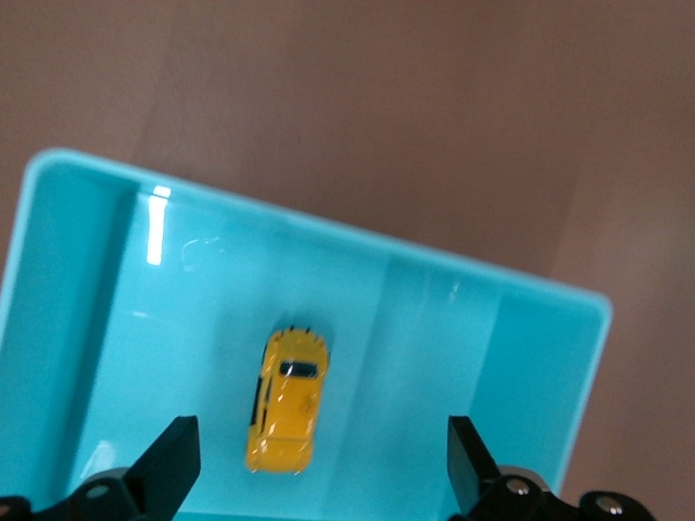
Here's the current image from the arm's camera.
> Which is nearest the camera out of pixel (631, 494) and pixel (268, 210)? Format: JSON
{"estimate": "pixel (268, 210)"}
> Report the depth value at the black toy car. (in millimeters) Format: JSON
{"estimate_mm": null}
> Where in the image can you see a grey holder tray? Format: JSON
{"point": null}
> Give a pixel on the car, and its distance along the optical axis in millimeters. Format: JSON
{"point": [288, 398], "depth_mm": 279}
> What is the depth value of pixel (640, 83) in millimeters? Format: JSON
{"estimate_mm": 367}
